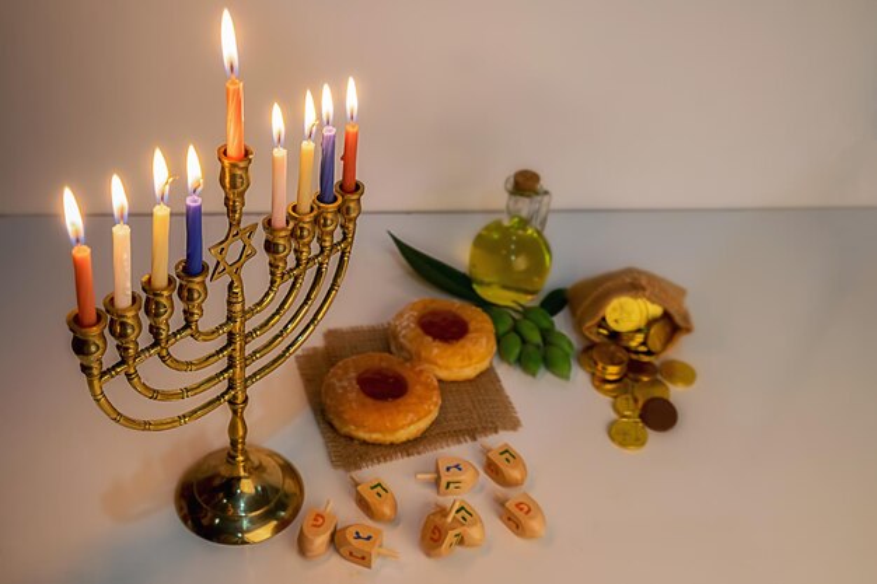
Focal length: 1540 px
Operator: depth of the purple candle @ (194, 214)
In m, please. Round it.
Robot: 0.90 meters.
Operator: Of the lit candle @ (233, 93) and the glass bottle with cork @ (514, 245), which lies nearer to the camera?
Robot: The lit candle.
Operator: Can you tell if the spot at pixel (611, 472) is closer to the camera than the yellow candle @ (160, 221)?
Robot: No.
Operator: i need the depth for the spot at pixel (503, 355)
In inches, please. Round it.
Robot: 47 inches.
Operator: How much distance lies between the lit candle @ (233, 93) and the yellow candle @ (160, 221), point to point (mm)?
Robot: 86 millimeters.
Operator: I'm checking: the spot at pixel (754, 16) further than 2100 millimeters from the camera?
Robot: No.
